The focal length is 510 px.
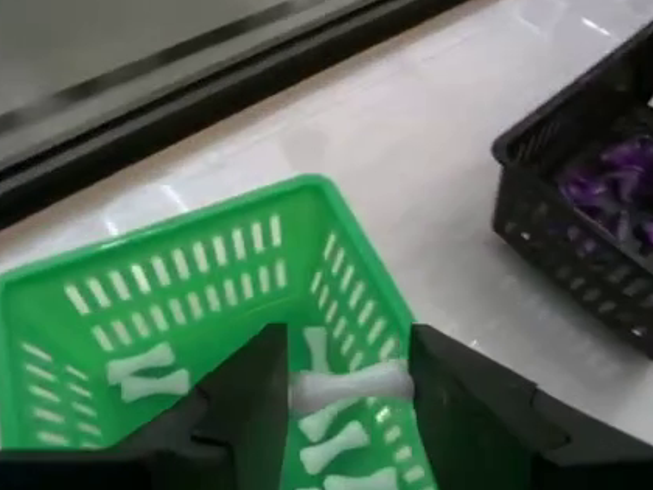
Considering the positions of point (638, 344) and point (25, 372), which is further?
point (638, 344)

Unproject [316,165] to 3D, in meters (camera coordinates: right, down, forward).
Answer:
(-0.005, -0.039, 0.252)

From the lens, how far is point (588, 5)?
1.118ft

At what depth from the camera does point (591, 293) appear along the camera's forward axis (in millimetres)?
203

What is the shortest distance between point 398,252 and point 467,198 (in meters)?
0.048

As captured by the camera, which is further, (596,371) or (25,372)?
(596,371)

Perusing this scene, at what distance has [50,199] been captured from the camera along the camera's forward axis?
0.744 feet

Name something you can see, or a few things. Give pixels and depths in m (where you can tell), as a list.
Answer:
- white bone-shaped trinket [345,386]
- green basket [114,285]: 0.162 m

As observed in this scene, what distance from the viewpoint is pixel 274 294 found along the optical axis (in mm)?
200

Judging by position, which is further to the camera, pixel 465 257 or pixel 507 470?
pixel 465 257

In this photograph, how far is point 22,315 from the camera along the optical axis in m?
0.146

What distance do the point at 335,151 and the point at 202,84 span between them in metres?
0.076

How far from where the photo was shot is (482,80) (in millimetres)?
294

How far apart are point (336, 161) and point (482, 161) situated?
0.244 ft

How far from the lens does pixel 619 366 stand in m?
0.205

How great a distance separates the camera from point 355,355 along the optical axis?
18.2 cm

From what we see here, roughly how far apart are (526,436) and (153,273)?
0.439 ft

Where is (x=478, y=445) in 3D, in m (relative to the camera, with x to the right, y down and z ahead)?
(0.022, 0.029, 0.074)
